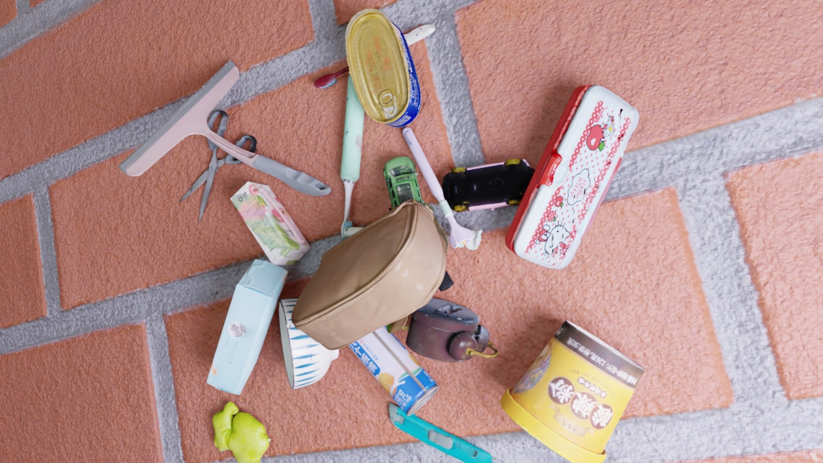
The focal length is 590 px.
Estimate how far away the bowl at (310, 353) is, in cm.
77.6
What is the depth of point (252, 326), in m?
0.772
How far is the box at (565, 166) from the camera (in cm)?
64.8
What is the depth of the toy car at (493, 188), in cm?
70.5
